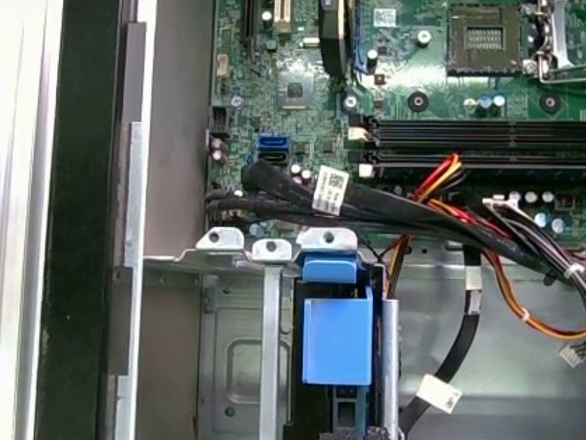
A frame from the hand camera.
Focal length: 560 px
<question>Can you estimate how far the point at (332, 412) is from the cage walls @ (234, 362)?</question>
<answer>Approximately 15.8cm.</answer>
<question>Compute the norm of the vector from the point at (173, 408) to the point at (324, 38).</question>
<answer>It comes to 18.9cm.</answer>
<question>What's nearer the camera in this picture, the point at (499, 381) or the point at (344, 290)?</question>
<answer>That's the point at (344, 290).</answer>
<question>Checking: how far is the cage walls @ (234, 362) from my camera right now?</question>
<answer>31.9cm.</answer>
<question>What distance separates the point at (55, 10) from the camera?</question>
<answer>Depth: 36.5cm.</answer>
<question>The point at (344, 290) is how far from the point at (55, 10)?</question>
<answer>About 29.8cm, straight-line.</answer>
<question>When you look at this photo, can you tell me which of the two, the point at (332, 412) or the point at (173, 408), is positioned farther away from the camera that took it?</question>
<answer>The point at (173, 408) is further away.</answer>
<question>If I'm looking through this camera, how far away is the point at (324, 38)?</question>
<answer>Around 26.0cm.</answer>
